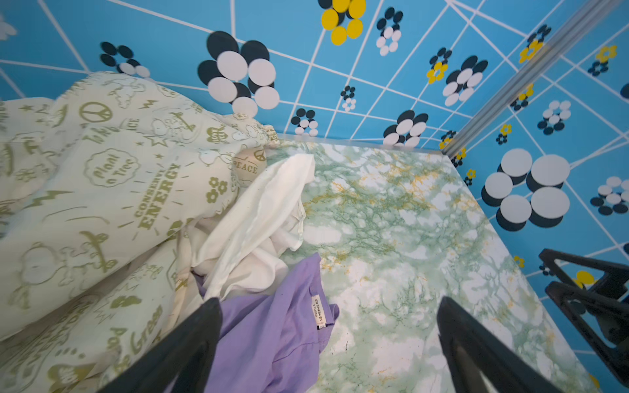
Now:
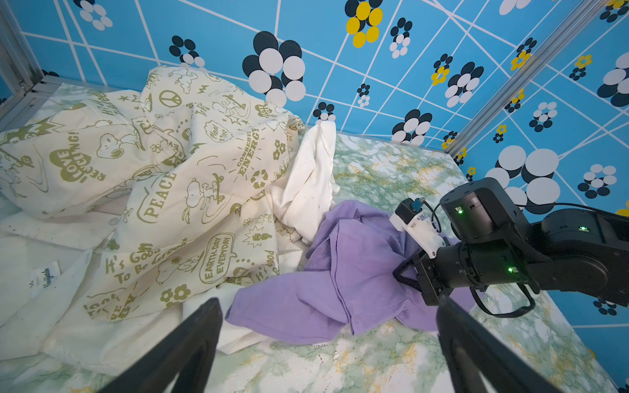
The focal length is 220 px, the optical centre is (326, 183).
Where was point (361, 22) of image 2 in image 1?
[339, 14]
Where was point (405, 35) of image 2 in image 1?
[394, 28]
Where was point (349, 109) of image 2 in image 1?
[332, 114]
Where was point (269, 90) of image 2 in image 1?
[235, 99]
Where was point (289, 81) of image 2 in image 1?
[258, 87]
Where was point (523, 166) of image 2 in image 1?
[528, 173]
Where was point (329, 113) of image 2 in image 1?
[310, 120]
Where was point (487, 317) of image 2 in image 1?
hidden
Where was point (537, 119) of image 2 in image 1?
[546, 120]
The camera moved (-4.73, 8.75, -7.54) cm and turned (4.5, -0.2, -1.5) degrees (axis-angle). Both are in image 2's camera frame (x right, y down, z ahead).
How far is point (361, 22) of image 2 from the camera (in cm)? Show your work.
Same point in image 1: (339, 14)
Lens distortion: small, but non-square pixels can throw off triangulation
Estimated depth ≈ 51.5 cm
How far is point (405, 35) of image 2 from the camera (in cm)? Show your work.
Same point in image 1: (394, 28)
Lens distortion: small, but non-square pixels can throw off triangulation
Estimated depth ≈ 55.9 cm
